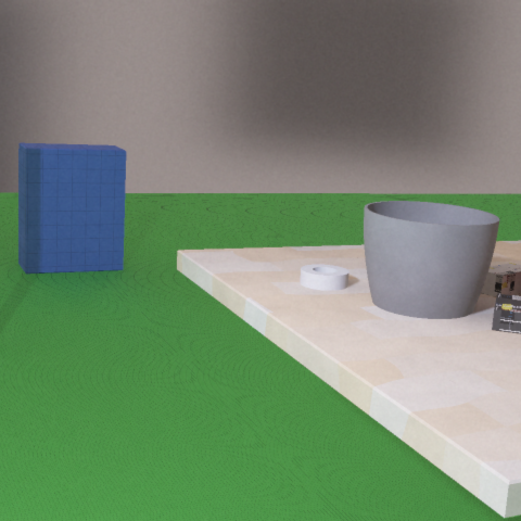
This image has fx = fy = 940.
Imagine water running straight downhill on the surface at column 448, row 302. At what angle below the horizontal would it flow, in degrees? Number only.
75
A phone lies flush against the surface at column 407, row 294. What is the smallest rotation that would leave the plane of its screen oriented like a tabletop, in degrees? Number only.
76
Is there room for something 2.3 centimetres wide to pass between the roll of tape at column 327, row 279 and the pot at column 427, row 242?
Yes
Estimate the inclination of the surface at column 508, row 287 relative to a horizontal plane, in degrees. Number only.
90
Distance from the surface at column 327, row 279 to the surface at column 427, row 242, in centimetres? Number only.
17.5
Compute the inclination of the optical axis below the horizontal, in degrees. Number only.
13
